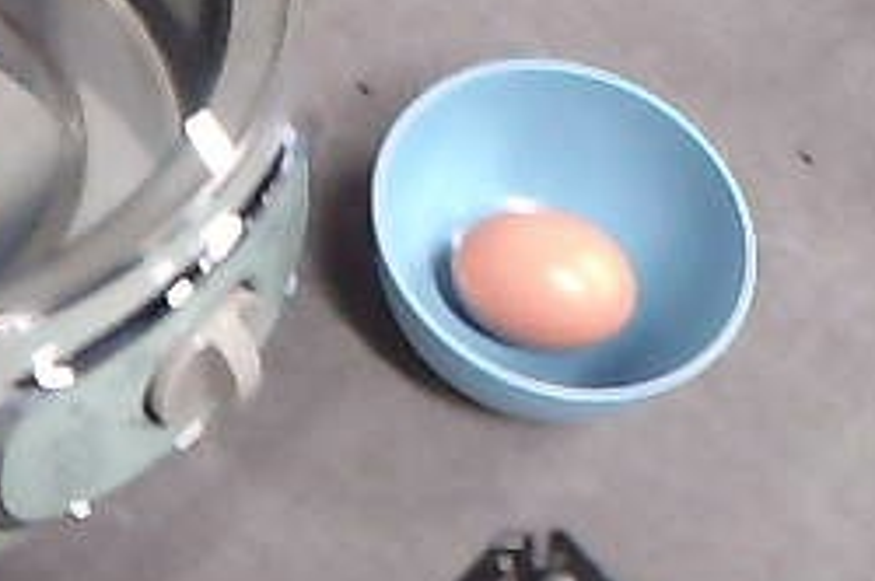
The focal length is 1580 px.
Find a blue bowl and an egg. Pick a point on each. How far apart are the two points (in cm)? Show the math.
Blue bowl: at (526, 131), depth ≈ 52.4 cm
Egg: at (544, 278), depth ≈ 50.4 cm
Offset in the image plane ≈ 4.9 cm
Depth offset = 52.4 − 50.4 = 2.0 cm
Distance = √(offset in the image plane² + depth offset²) = √(4.9² + 2.0²) = 5.3 cm
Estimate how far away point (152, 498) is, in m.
0.468
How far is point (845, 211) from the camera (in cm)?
58.5
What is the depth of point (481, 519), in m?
0.490
